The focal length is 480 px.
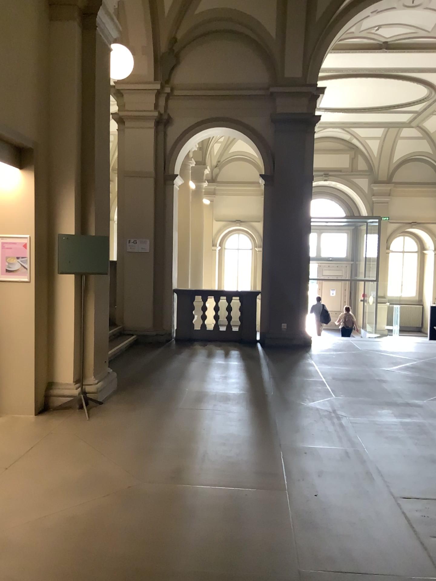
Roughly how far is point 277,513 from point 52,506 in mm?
1405

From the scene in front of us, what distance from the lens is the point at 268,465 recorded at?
146 inches

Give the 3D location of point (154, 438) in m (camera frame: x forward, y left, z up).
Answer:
(4.22, 0.55, -1.34)

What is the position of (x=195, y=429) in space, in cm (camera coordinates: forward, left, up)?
(447, 20, -134)

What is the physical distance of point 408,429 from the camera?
4.56 metres

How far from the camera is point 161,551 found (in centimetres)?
257

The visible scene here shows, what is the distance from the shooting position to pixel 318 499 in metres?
3.19

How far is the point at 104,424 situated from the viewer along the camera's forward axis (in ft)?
14.9

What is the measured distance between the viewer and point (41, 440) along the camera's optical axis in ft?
13.5

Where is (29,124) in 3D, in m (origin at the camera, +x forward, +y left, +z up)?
(4.73, 1.83, 1.56)

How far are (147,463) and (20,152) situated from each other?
3.09 m

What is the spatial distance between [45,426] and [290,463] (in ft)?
7.49

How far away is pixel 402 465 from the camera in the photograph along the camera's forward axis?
3748 millimetres

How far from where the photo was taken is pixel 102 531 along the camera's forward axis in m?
2.76

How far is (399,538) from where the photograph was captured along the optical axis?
2775 mm
